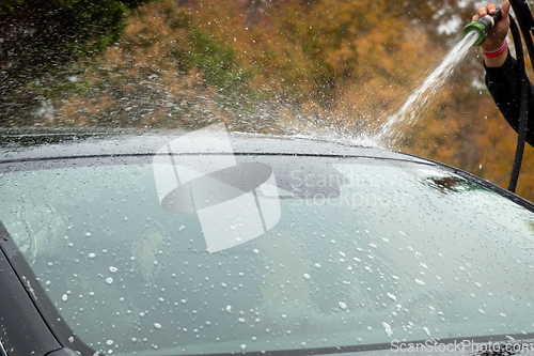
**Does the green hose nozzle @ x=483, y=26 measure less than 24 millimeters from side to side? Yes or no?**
No

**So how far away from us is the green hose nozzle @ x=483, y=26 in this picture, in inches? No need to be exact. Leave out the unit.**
71

